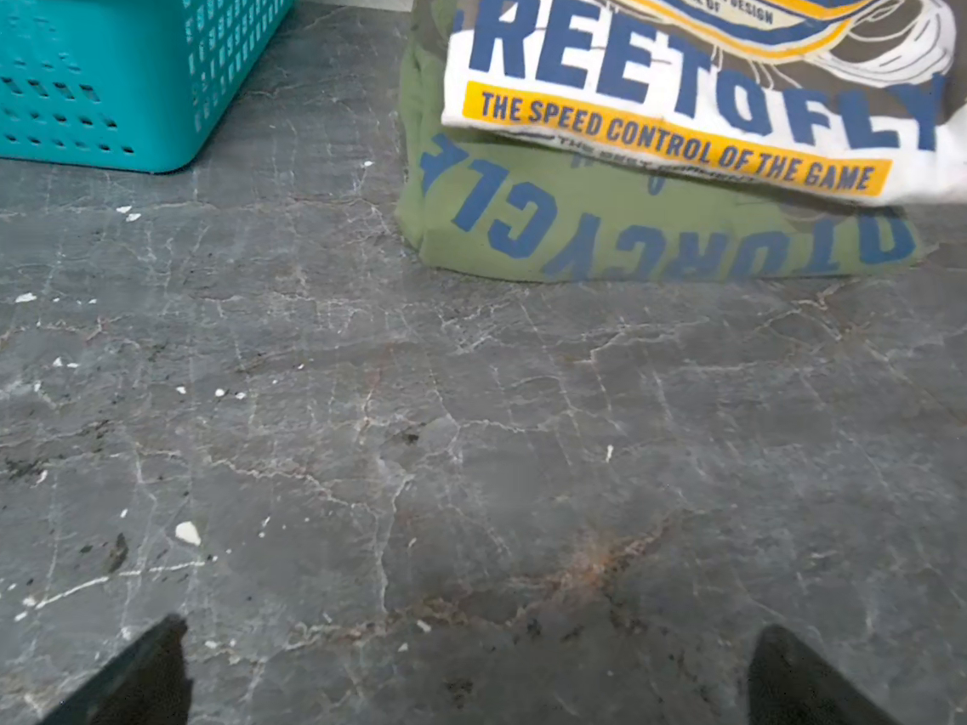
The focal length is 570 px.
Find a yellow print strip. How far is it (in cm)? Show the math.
Pixel: (601, 127)
Edges: (464, 103), (885, 183)
Size in the image = sqrt((885 - 464)^2 + (183 - 103)^2) = 429 px
Physical size ≈ 15.2 cm
Distance = focal length * physical size / size in the image = 570 * 15.2 / 429 = 20.2 cm
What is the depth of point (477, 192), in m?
0.215
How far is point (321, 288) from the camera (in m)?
0.228
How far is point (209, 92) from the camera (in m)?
0.261
